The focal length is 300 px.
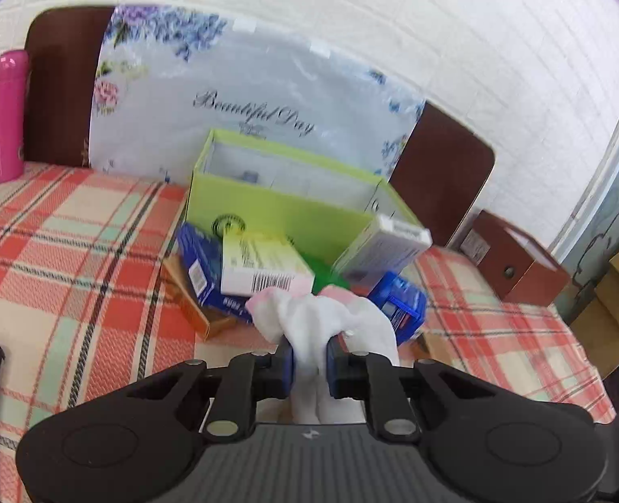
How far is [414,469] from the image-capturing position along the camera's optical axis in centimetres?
4.4

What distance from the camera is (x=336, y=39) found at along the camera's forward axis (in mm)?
352

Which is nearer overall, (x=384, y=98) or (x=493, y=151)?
(x=384, y=98)

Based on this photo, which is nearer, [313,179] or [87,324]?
[87,324]

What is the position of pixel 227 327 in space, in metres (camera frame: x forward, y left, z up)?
(0.247, 0.071, -0.065)

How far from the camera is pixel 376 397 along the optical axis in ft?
0.230

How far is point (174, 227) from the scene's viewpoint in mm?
325

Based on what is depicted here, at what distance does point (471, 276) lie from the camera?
0.529 m

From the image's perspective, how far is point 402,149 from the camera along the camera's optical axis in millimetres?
456

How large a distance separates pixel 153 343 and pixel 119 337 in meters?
0.029

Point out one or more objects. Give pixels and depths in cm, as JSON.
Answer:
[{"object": "pink cuff", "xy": [315, 317], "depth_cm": 13.3}, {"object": "white-yellow box", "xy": [262, 264], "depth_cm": 21.2}, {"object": "open green box", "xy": [282, 214], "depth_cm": 30.5}]

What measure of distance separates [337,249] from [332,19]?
0.327 m

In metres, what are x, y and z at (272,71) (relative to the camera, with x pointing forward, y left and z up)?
(0.349, 0.049, 0.240)

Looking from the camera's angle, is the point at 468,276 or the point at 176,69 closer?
the point at 176,69

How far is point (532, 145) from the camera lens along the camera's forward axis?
0.508m

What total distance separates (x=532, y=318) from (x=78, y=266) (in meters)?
0.774

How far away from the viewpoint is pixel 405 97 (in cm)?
40.1

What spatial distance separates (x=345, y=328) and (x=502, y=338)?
1.388ft
